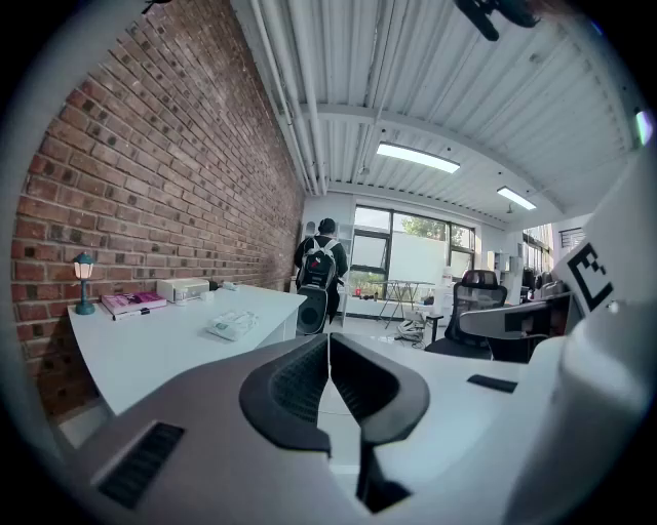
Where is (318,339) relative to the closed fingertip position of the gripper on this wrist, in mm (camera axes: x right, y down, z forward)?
(-13, 0, -14)

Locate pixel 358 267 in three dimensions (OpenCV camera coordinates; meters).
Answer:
(0.721, 0.172, 3.372)

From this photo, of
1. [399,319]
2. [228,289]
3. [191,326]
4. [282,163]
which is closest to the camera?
[191,326]

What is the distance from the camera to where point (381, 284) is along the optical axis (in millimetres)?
3328

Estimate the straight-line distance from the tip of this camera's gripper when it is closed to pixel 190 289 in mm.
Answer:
825

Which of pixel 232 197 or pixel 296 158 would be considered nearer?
pixel 232 197

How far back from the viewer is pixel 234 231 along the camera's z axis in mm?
1111

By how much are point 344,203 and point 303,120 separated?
202.0 cm

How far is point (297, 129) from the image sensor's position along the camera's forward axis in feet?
4.889

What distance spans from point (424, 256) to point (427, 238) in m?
0.478

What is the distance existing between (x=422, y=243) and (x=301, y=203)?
2968 millimetres

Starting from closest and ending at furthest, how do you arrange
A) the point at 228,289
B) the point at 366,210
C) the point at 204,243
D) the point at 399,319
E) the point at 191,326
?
the point at 191,326, the point at 204,243, the point at 228,289, the point at 399,319, the point at 366,210

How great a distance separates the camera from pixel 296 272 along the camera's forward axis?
3.089 metres

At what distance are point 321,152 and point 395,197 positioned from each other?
2023 millimetres

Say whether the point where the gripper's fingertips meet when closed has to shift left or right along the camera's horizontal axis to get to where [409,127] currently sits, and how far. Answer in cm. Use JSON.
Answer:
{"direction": "right", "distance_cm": 96.0}

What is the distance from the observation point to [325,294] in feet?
4.844

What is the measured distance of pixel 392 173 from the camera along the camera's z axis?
2.630 meters

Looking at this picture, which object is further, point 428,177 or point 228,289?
point 428,177

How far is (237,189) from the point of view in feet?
3.431

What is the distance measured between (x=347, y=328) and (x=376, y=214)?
8.331 ft

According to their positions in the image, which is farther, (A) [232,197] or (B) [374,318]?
(B) [374,318]

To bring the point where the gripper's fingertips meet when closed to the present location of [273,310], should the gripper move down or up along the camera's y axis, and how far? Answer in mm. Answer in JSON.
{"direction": "down", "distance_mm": 211}

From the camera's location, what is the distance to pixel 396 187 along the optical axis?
3.058 m

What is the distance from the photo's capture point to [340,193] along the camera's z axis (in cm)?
325.9

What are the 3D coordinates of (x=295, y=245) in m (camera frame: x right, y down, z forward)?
(-0.618, -0.276, 3.036)

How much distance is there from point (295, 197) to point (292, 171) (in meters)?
0.466

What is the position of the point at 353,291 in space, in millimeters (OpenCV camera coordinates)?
(609, 720, 3355)
